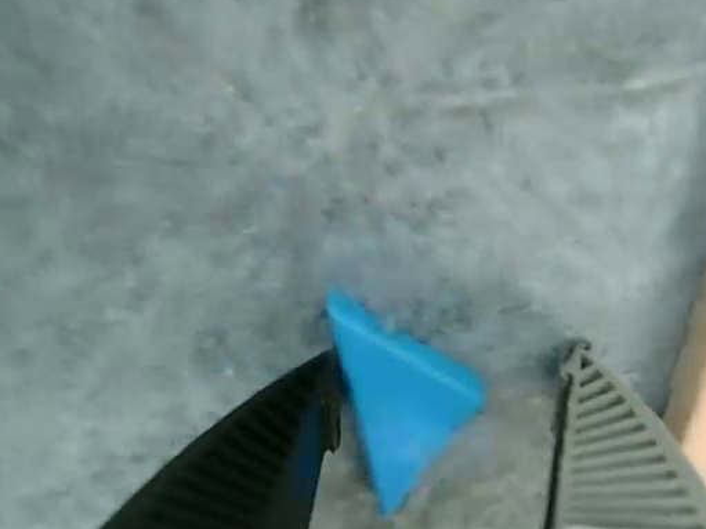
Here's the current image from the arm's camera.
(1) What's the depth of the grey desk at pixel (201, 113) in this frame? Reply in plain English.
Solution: Estimated at 4.1 inches.
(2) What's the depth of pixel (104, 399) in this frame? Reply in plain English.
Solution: Estimated at 4.9 inches.
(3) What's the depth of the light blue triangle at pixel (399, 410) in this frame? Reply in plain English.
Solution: Estimated at 4.6 inches.
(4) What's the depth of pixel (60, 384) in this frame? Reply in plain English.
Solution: Estimated at 4.9 inches.
